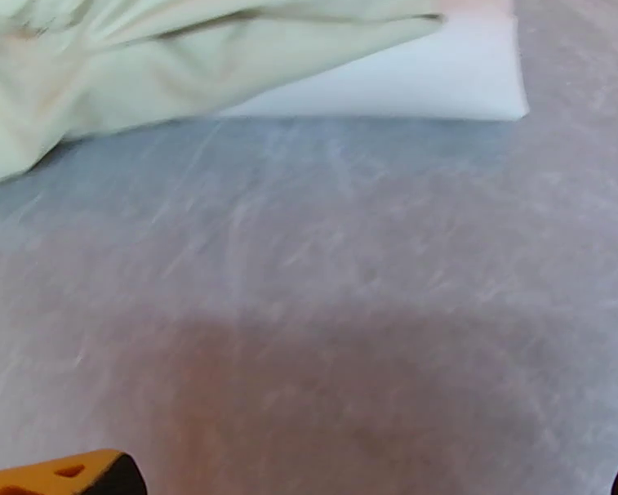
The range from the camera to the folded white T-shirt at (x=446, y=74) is 20.4cm.
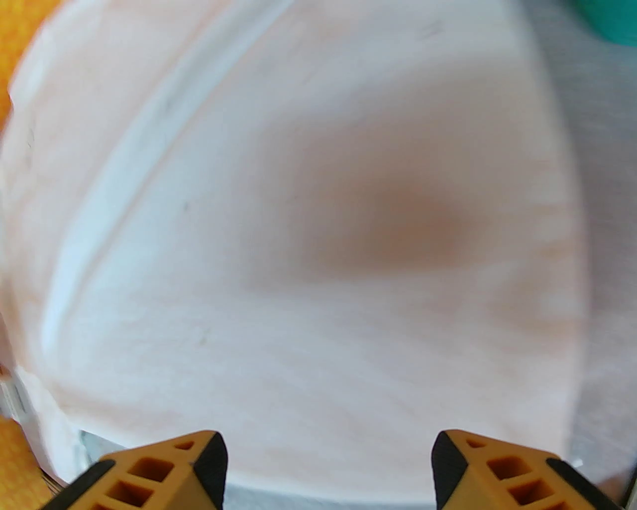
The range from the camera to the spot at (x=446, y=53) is 12.3cm.
